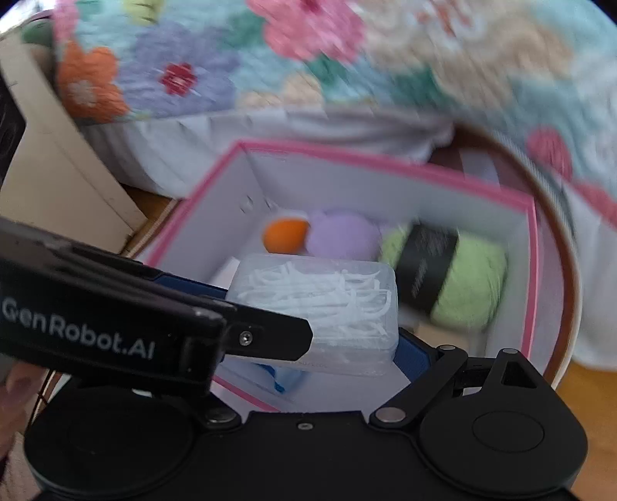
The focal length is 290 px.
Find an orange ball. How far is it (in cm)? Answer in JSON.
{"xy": [284, 235], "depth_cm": 29.5}
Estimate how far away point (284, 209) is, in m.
0.345
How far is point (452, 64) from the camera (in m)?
0.141
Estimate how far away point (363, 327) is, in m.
0.120
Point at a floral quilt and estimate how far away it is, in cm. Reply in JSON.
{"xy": [296, 52], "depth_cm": 23.5}
